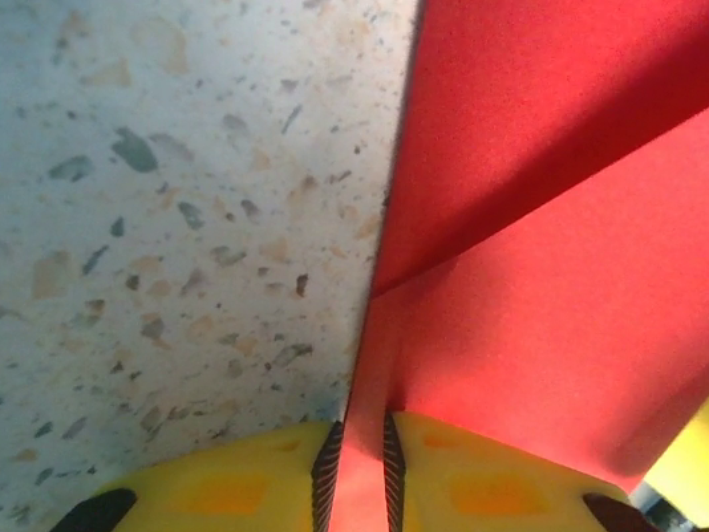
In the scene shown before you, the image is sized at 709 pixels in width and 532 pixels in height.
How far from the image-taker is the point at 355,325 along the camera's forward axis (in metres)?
0.08

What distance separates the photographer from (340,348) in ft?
0.27

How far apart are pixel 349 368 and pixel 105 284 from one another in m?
0.04

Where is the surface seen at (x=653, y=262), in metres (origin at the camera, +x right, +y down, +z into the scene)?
(0.058, -0.001, 0.100)

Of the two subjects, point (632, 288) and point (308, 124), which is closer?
point (308, 124)

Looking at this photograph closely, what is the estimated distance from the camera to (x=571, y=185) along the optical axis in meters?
0.09

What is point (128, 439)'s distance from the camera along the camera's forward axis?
67mm

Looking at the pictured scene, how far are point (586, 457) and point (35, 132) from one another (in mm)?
131

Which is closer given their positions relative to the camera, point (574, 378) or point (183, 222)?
point (183, 222)

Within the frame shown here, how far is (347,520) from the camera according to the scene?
4.23 inches

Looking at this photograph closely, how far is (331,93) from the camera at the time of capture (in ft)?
0.20

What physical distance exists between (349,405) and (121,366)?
0.04 metres

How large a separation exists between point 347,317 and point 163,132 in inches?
1.62

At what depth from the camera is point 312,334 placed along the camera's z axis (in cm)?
7.8

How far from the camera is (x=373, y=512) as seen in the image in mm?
110

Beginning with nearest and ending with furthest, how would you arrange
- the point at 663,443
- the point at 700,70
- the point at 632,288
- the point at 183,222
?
the point at 183,222
the point at 700,70
the point at 632,288
the point at 663,443

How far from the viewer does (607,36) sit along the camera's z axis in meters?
0.07

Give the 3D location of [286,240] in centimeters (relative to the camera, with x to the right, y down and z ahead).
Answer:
(-0.9, -0.3, 6.7)

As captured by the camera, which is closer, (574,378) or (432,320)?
(432,320)

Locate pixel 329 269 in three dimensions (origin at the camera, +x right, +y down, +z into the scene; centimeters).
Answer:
(-0.4, 0.1, 7.4)

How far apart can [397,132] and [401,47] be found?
0.43 inches

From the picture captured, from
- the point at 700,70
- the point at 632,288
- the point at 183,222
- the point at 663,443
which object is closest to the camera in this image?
the point at 183,222

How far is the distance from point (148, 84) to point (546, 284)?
75 millimetres
